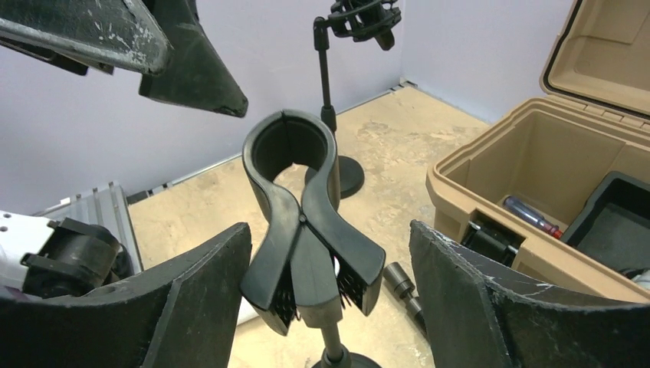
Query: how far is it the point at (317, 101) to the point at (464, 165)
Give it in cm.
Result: 50.7 centimeters
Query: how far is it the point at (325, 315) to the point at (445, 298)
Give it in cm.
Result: 4.3 centimeters
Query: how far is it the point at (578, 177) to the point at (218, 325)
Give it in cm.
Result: 49.7 centimeters
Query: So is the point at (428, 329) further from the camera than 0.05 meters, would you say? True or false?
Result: True
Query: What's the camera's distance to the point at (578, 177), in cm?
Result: 43.7 centimeters
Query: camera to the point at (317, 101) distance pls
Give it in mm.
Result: 816 millimeters
